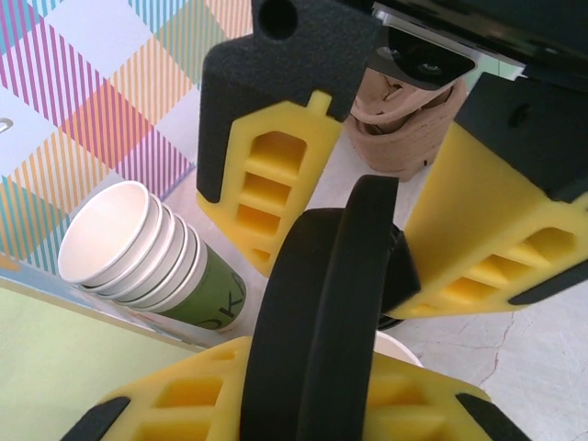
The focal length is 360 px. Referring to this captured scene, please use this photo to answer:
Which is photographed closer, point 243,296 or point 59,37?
point 243,296

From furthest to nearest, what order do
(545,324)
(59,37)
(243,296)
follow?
(59,37) → (243,296) → (545,324)

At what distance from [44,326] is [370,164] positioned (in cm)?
28.6

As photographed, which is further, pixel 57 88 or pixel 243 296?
pixel 57 88

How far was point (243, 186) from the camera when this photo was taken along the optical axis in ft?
0.263

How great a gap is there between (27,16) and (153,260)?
34.5 centimetres

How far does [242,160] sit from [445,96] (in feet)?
0.927

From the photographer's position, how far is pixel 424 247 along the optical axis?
10.2 cm

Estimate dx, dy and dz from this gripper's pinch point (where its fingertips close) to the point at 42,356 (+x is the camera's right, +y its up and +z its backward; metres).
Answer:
(-0.122, -0.031, -0.084)

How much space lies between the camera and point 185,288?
0.976ft

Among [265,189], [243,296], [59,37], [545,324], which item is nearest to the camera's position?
[265,189]

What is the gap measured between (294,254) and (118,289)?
0.234 m

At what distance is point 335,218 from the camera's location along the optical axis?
82mm

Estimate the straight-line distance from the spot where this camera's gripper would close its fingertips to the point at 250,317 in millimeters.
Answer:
297

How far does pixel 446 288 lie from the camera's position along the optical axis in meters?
0.097

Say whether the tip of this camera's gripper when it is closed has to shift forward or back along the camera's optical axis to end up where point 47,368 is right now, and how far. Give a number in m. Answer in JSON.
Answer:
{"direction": "forward", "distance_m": 0.086}

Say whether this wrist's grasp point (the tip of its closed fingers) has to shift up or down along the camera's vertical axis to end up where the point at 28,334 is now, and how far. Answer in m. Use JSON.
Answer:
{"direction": "down", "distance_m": 0.019}

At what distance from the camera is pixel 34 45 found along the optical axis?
41.1 centimetres

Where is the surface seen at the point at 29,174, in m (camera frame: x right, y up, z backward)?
(-0.335, 0.062, -0.462)

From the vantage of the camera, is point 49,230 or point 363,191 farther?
point 49,230

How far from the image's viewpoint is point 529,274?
0.082m

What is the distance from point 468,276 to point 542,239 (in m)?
0.018

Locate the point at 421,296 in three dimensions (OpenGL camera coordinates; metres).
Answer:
(0.036, -0.020, -0.098)

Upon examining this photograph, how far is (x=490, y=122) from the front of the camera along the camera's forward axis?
0.303ft

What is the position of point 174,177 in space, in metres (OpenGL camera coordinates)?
(-0.187, 0.072, -0.589)

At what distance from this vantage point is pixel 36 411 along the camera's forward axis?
0.581ft

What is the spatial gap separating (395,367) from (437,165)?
6.6cm
